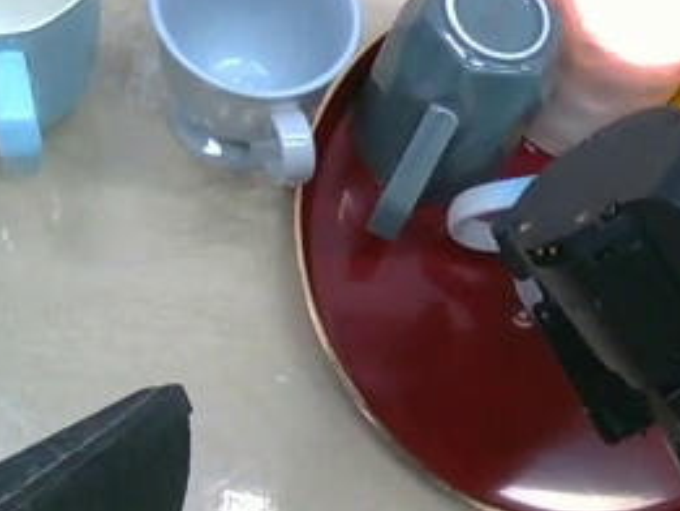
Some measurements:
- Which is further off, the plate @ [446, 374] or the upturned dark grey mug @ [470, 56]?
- The plate.
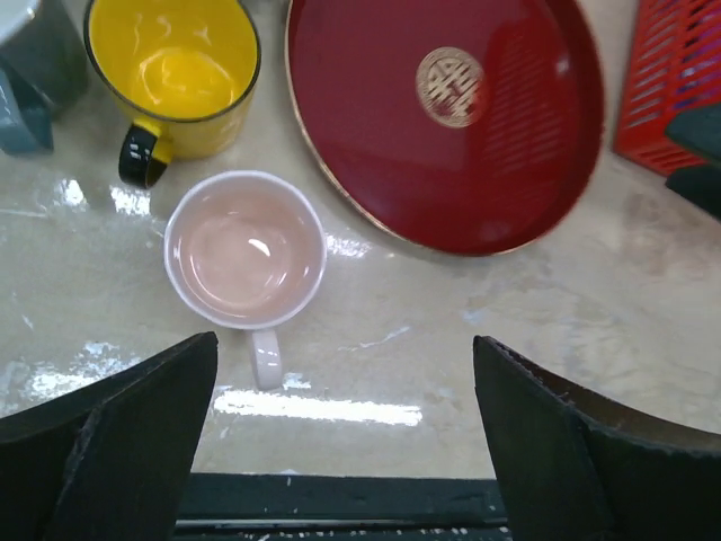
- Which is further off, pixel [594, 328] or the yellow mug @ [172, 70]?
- Pixel [594, 328].
